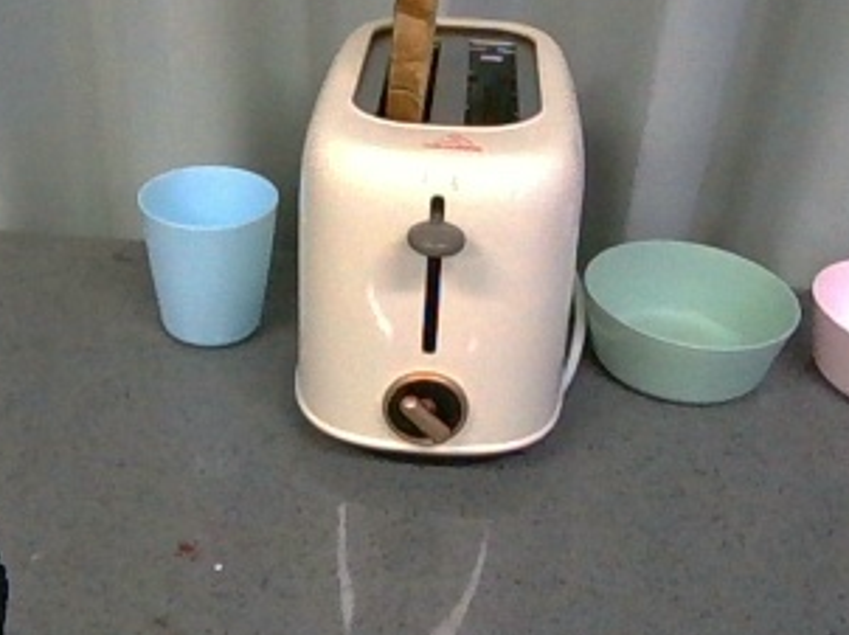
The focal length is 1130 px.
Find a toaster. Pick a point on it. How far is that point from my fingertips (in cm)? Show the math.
Where the fingertips would meet: pixel (460, 567), depth ≈ 10.2 cm
Toaster: pixel (439, 223), depth ≈ 46.1 cm
Ahead = object depth - fingertip depth = 46.1 - 10.2 = 35.9 cm
Right of the fingertips ≈ 2.3 cm
Down from the fingertips ≈ -6.6 cm
Total distance = √(ahead² + right² + down²) = √(35.9² + 2.3² + (-6.6)²) = 36.6 cm
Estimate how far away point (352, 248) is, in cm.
48.6
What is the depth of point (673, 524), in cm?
52.6
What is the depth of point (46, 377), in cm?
61.5
